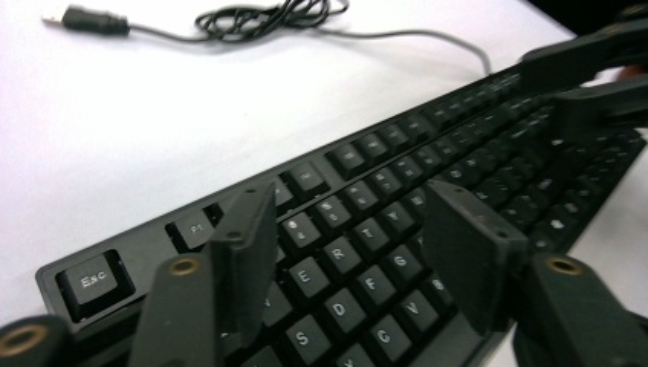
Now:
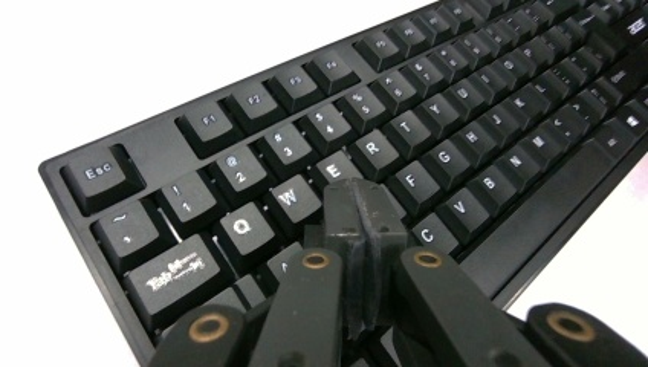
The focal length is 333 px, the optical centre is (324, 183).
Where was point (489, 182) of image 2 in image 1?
[437, 284]
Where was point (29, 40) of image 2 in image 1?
[36, 141]
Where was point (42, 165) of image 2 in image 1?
[39, 271]
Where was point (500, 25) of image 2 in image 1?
[448, 138]
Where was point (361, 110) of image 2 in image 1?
[329, 218]
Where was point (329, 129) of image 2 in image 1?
[301, 236]
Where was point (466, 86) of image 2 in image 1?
[420, 193]
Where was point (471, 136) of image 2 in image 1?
[422, 240]
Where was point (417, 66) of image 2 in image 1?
[379, 176]
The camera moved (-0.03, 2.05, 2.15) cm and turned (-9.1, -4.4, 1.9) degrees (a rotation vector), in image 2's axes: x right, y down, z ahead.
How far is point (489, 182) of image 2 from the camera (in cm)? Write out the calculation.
Same point in image 1: (437, 284)
Lens distortion: small
Corrected for the turn = (437, 284) rotated by (9.1, 4.4, -1.9) degrees = (464, 226)
Parallax in y = 226 - 182 = 44 px
Pixels from centre = 226 - 183 = 43 px
Depth = (focal length · move down - pixels from centre · move ahead) / parallax = (333 · 2.05 - 43 · 2.15) / 44 = (682.65 - 92.45) / 44 = 590.2 / 44 = 13.4 cm
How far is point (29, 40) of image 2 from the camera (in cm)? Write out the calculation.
Same point in image 1: (36, 141)
Lens distortion: small
Corrected for the turn = (36, 141) rotated by (9.1, 4.4, -1.9) degrees = (68, 99)
Parallax in y = 99 - 40 = 59 px
Pixels from centre = 99 - 183 = -84 px
Depth = (focal length · move down - pixels from centre · move ahead) / parallax = (333 · 2.05 - (-84) · 2.15) / 59 = (682.65 - (-180.6)) / 59 = 863.25 / 59 = 14.6 cm
